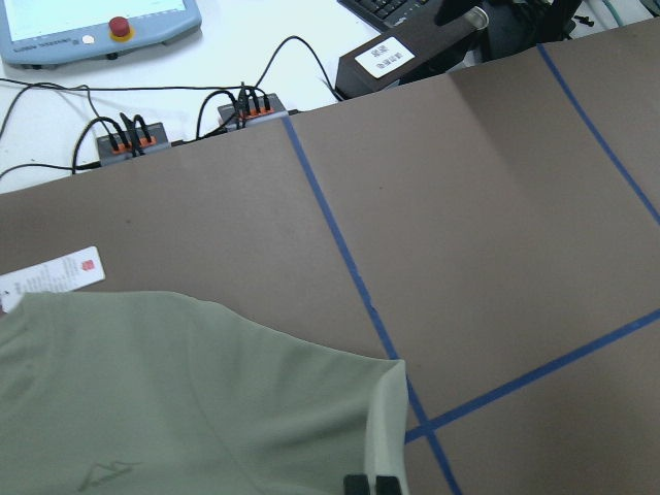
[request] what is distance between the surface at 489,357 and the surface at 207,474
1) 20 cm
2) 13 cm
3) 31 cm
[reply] 3) 31 cm
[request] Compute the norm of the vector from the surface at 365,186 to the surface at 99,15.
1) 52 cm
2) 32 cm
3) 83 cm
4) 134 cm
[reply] 1) 52 cm
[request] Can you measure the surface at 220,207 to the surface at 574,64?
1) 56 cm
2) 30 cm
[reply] 1) 56 cm
